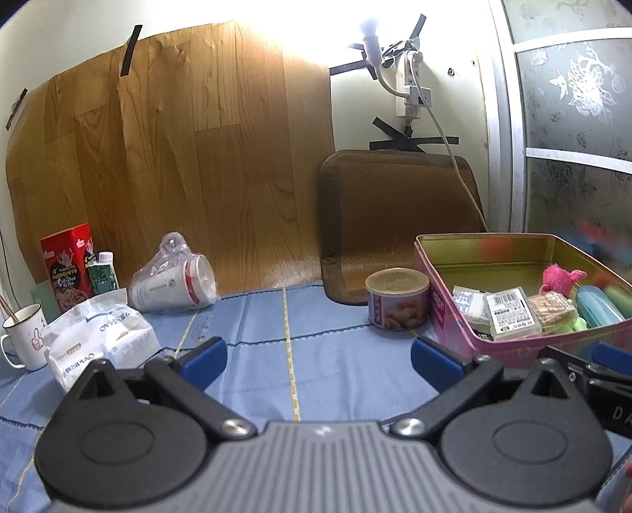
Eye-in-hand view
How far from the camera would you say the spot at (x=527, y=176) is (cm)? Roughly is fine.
57 cm

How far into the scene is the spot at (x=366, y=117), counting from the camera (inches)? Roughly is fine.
21 in

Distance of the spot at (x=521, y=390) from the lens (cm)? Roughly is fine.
7 cm

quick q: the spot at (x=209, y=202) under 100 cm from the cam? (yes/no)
Yes

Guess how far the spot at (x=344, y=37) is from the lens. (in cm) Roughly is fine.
46 cm

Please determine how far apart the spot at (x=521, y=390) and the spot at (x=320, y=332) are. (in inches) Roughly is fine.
13 in

